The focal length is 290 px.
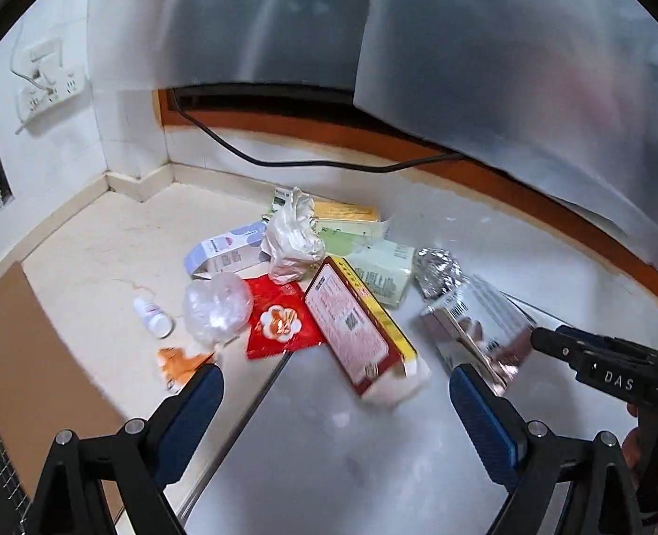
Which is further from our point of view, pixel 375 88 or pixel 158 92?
pixel 158 92

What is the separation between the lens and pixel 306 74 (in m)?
0.242

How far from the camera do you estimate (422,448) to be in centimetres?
19.7

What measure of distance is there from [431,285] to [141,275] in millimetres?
352

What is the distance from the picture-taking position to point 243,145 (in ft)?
1.251

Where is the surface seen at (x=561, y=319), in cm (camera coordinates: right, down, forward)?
(32.9, 6.7, 30.7)

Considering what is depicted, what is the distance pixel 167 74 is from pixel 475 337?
1.525 feet

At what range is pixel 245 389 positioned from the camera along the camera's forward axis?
0.226 metres

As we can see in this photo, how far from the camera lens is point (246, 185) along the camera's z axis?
428mm

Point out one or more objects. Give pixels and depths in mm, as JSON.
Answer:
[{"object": "pale green pack", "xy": [386, 274], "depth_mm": 270}, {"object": "worktop", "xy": [335, 462], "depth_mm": 188}, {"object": "white plastic bag", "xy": [292, 244], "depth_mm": 265}, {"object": "small white bottle", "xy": [154, 317], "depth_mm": 239}, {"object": "pale blue carton", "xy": [227, 251], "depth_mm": 302}, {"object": "shiny silver pouch", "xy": [480, 331], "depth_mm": 255}]

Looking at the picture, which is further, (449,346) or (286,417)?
(449,346)

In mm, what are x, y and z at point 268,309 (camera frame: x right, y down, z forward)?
(-57, 39, 268)

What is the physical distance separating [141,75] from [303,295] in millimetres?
357

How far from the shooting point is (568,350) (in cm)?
15.5

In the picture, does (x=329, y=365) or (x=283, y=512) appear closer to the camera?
(x=283, y=512)

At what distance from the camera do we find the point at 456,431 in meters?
0.208

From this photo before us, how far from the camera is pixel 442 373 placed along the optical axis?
25.1 centimetres

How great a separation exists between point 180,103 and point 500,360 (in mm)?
587
